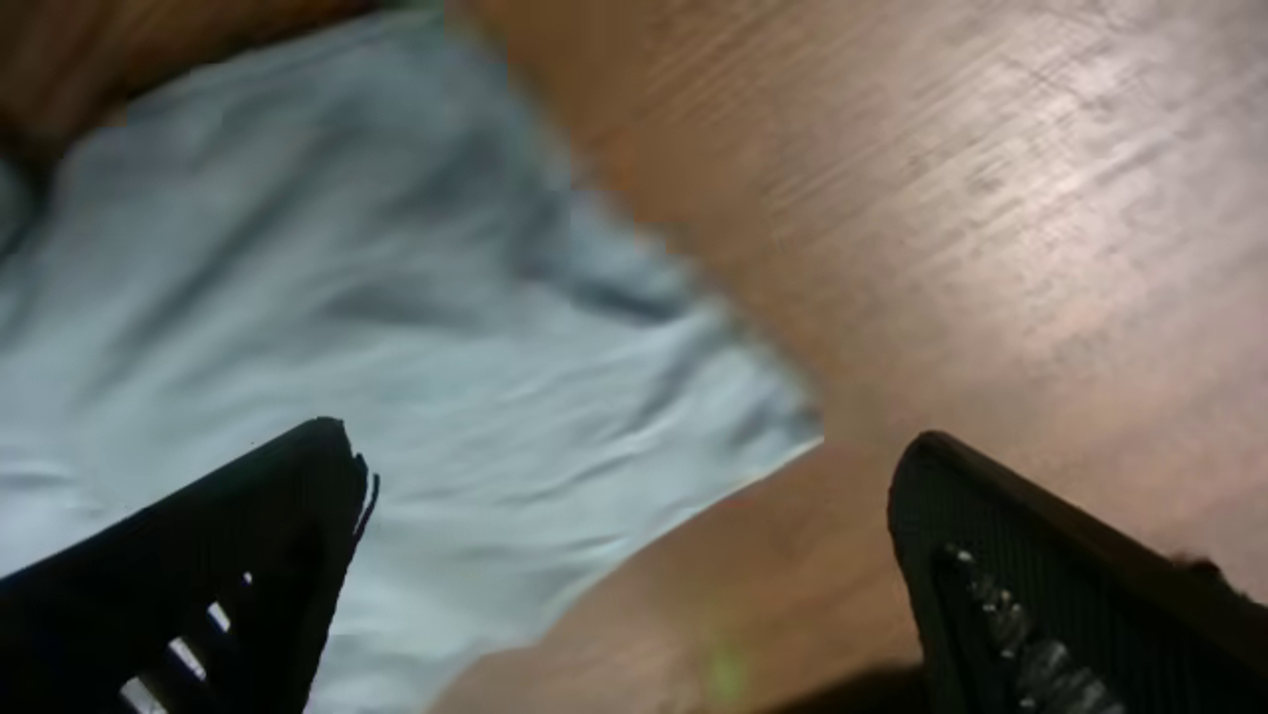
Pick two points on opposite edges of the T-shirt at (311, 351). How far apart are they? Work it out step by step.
Real span ≈ 19.8 cm
Opposite edges: (139, 101), (514, 644)
Apparent span = √((514 - 139)² + (644 - 101)²) = 660 px
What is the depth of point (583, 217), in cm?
14.9
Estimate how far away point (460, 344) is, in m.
0.166
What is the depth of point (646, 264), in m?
0.156
